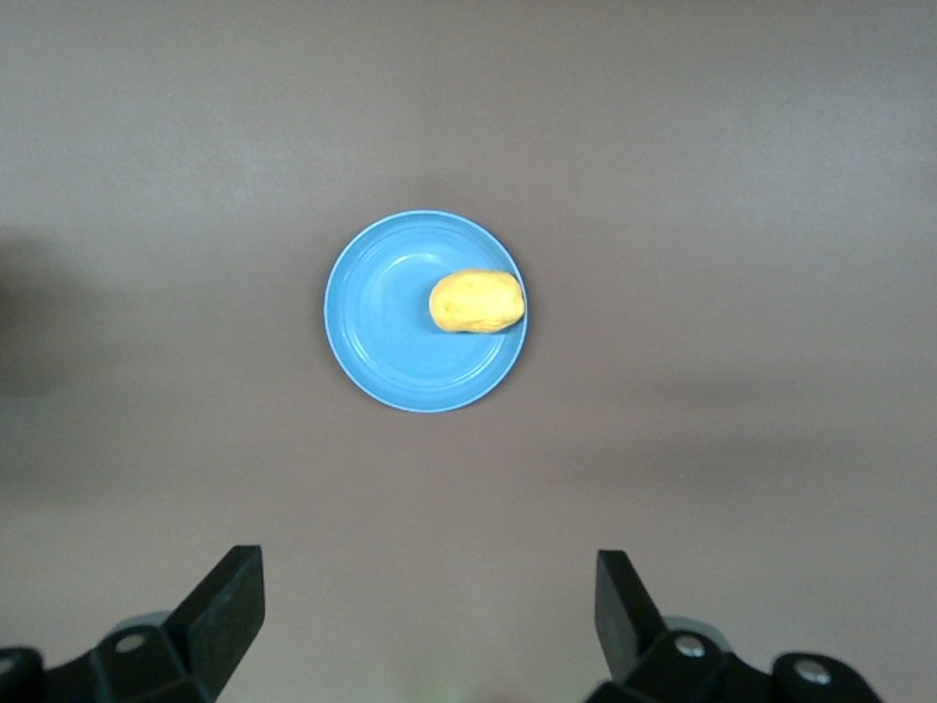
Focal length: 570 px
vertical error from the tool axis to the yellow-orange potato, wrist view:
Up by 6.6 centimeters.
TCP centering move for the light-blue plate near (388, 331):
Left by 7.0 centimeters; up by 3.4 centimeters.
the light-blue plate along-axis distance ahead of gripper:
42.0 centimeters.
